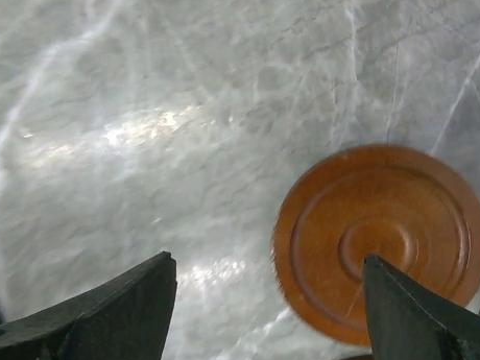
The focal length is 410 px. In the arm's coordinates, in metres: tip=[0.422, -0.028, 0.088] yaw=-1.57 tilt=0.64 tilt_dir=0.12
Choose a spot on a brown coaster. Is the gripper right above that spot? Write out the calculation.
Brown coaster: at (391, 202)
Where the gripper would land: (284, 218)
Error right in the picture ≈ 0.053 m
Error up in the picture ≈ 0.008 m
Picture right, in the arm's axes = (cos(yaw), sin(yaw)) = (cos(-1.57), sin(-1.57)) = (0.001, -1.000)
Picture up, in the arm's axes = (-sin(yaw), cos(yaw)) = (1.000, 0.001)
Move = error right × picture right + error up × picture up = 0.053 × (0.001, -1.000) + 0.008 × (1.000, 0.001) = (0.008, -0.053) m
New position = tip + move = (0.422, -0.028) + (0.008, -0.053) = (0.430, -0.081) m
Length of the move = √(0.008² + (-0.053)²) = 0.054 m
Lined up (within 0.02 m)? 0.054 ≥ 0.02, so no
